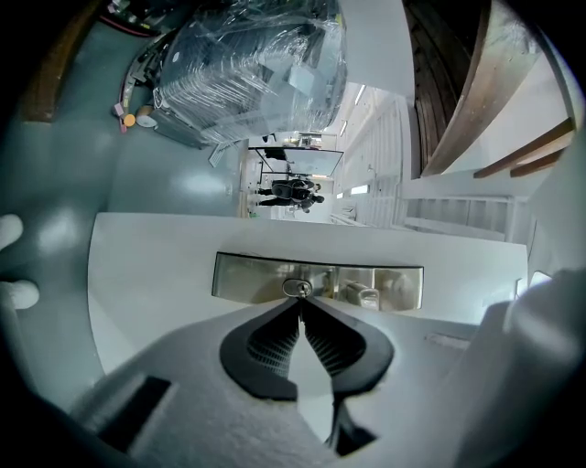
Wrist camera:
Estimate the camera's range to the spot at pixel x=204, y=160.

1048 millimetres

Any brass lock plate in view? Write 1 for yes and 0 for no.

1

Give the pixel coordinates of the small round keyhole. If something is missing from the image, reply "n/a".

x=297, y=289

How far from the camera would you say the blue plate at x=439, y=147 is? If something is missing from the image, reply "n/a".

n/a

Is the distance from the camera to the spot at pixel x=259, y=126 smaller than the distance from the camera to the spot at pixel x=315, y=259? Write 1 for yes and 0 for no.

0

